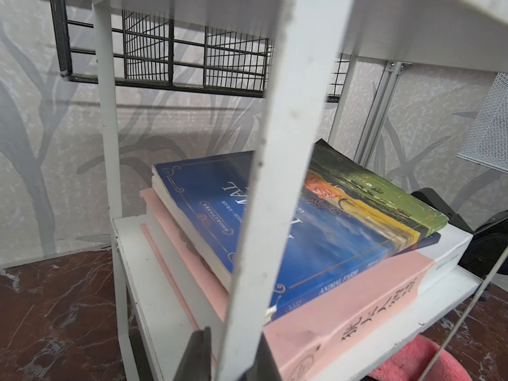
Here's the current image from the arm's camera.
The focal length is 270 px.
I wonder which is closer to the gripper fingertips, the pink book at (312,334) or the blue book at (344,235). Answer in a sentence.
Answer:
Comparing the pink book at (312,334) with the blue book at (344,235), the fingertips are nearer to the pink book.
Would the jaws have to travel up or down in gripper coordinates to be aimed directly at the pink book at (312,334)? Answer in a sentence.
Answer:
In the gripper frame, pointing straight at the pink book at (312,334) requires the gripper to move down.
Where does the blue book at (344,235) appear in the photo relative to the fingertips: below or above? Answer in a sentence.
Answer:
In the photo, the blue book at (344,235) is above the fingertips.
